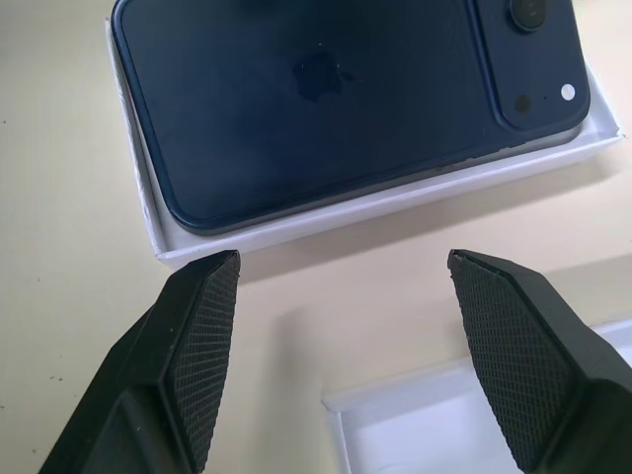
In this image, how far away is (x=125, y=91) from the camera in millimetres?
131

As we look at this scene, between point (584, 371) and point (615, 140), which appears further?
point (615, 140)

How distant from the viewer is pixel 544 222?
145mm

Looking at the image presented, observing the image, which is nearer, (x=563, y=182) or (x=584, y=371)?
(x=584, y=371)

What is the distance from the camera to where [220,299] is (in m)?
0.08

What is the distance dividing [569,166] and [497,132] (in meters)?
0.04

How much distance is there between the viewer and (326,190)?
128 mm

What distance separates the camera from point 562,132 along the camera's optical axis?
0.14 m

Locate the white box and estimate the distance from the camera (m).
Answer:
(395, 202), 0.135 m

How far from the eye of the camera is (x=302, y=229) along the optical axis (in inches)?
5.18

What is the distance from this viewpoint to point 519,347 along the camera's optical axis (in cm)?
7.0

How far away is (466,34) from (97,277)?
5.96 inches

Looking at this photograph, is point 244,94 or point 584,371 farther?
point 244,94

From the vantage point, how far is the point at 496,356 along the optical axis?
77 millimetres

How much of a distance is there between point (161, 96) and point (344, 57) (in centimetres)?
6.2

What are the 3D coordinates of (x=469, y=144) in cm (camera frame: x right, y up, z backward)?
(5.5, 3.2, -13.4)

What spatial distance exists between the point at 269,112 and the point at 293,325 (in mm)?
71

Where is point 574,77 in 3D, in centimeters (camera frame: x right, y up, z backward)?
(9.5, 5.7, -13.9)
